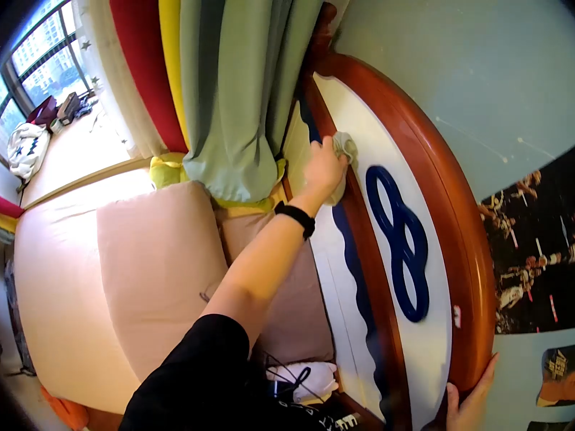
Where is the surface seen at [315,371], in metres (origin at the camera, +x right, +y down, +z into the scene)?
(0.098, 0.592, 0.681)

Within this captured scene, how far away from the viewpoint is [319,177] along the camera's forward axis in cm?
39.7

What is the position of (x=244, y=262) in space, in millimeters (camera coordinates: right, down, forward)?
(-60, 64, 296)

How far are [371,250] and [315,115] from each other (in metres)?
0.394

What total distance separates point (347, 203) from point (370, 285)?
7.37 inches

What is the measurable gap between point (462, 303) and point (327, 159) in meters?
0.341

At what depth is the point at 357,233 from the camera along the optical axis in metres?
0.462

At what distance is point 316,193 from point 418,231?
184 mm

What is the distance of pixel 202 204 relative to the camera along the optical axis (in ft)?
2.339

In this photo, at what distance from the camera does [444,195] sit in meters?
0.227

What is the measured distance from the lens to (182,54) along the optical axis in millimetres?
371

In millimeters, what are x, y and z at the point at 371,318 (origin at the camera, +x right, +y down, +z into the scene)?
(190, 237, 441)

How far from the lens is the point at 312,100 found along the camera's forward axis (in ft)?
1.866

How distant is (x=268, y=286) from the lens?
302 millimetres

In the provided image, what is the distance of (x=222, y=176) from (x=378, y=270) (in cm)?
61.2

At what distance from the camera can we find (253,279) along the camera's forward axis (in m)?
0.286

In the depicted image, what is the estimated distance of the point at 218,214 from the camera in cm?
87.1

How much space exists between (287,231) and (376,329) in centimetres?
31.8
